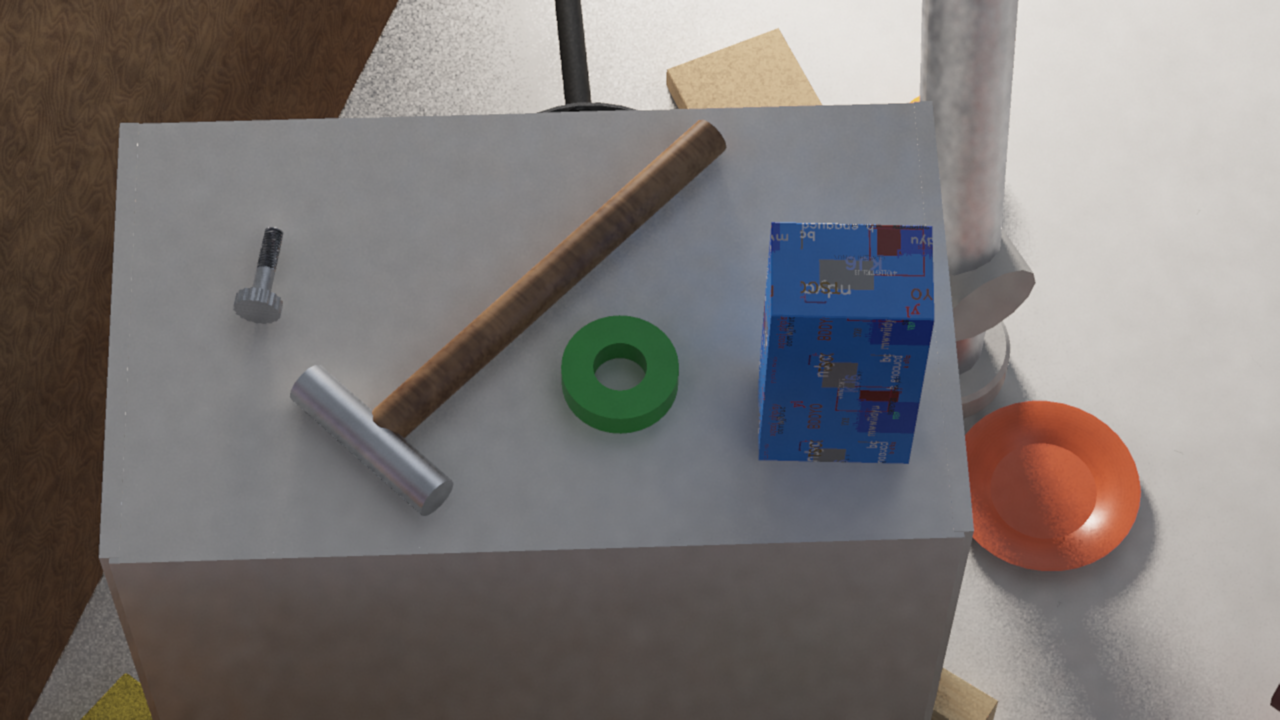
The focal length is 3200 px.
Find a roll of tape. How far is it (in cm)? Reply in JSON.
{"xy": [620, 403], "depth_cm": 188.2}
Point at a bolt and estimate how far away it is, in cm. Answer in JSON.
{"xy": [260, 294], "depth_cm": 190.5}
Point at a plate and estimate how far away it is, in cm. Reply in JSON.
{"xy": [1049, 485], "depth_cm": 252.9}
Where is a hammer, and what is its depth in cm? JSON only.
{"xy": [493, 330], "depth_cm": 189.9}
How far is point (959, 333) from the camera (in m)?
2.437
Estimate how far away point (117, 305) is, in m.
1.933
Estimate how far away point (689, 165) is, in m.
1.958
